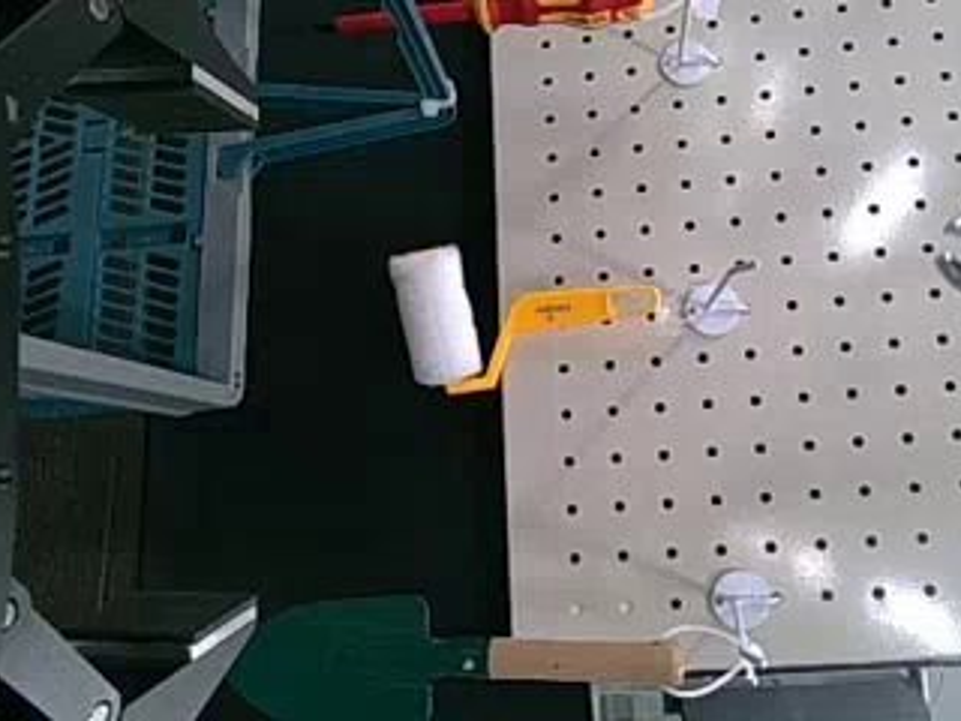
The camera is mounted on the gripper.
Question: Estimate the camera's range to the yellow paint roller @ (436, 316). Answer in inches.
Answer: 14.9

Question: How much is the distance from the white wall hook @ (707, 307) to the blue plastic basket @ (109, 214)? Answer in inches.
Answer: 13.0

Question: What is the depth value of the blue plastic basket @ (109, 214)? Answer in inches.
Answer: 13.1

